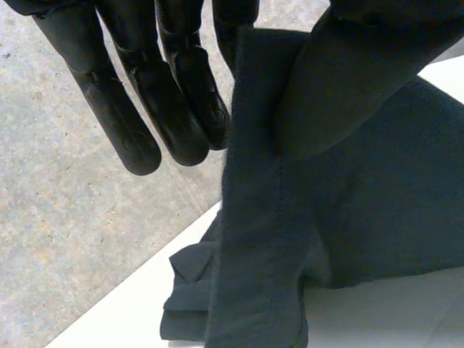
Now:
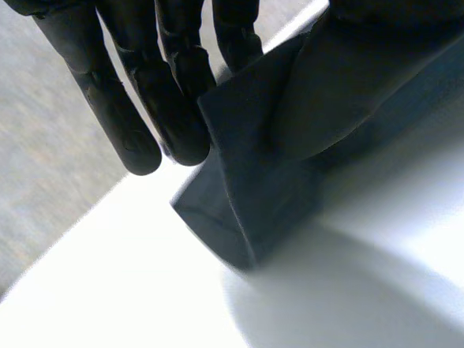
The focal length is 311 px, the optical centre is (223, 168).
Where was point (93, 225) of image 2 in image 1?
[88, 340]
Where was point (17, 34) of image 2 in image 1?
[46, 145]
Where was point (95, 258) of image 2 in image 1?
out of view
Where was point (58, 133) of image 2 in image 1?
[64, 236]
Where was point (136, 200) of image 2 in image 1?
[138, 322]
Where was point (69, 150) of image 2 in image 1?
[73, 253]
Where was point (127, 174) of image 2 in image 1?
[125, 277]
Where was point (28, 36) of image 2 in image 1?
[55, 147]
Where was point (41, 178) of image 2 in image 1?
[39, 281]
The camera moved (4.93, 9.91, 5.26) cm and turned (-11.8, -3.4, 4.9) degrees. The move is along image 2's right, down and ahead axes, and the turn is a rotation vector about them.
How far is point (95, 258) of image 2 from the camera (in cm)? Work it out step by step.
Same point in image 1: out of view, so can't triangulate
Depth ≈ 41.8 cm
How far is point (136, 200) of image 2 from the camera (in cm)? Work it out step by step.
Same point in image 1: (138, 322)
Lens distortion: small
Corrected for the turn = (138, 322) rotated by (11.8, 3.4, -4.9) degrees = (173, 253)
Parallax in y = 253 − 200 = 53 px
Pixels from centre = 253 − 168 = 85 px
Depth = (focal length × move down − pixels from centre × move ahead) ÷ parallax = (311 × 9.91 − 85 × 5.26) ÷ 53 = (3082.01 − 447.1) ÷ 53 = 2634.91 ÷ 53 = 49.7 cm
